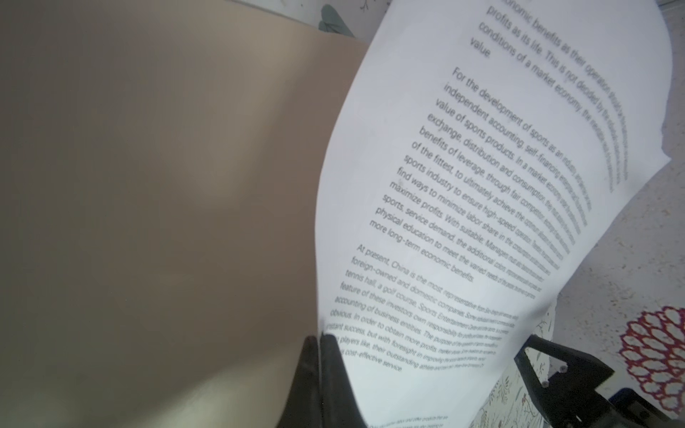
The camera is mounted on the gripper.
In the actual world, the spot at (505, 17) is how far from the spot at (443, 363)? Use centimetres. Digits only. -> 16.0
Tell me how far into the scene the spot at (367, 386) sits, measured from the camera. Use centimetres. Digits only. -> 12.1
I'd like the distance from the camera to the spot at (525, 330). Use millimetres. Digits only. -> 171
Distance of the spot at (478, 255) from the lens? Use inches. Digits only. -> 4.8
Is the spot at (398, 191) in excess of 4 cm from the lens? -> Yes.
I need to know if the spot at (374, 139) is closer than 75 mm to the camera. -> No.
